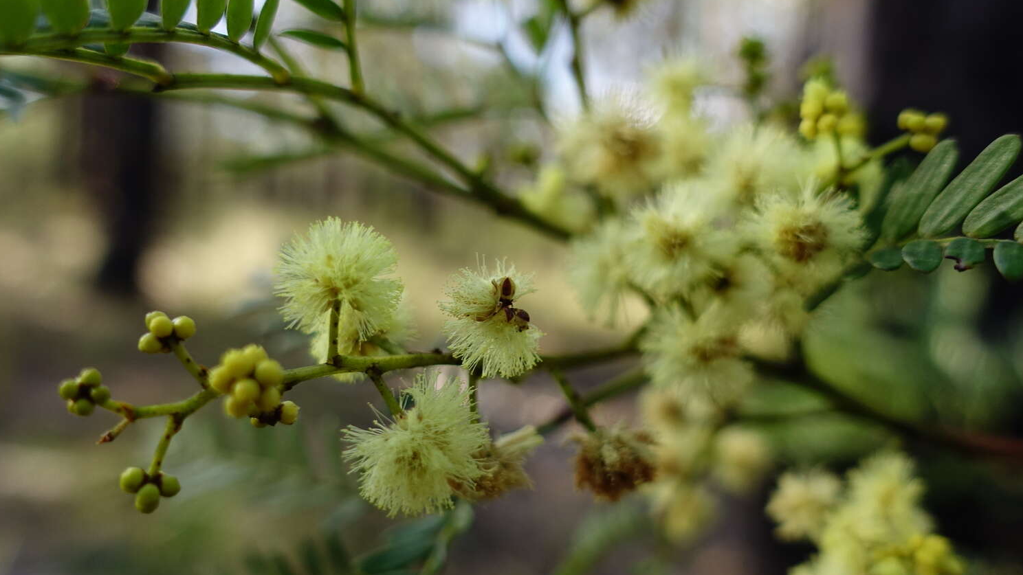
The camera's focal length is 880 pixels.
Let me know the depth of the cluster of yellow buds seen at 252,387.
~0.056 meters
